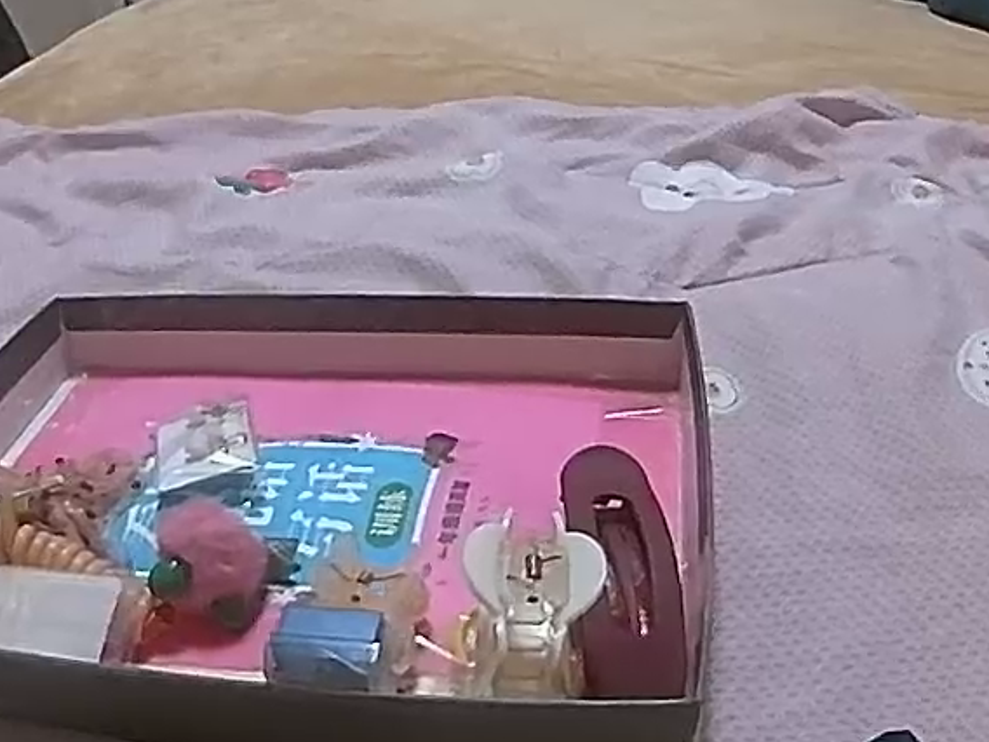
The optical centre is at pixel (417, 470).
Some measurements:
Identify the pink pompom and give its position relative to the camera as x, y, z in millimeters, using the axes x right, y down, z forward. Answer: (-65, 41, 346)
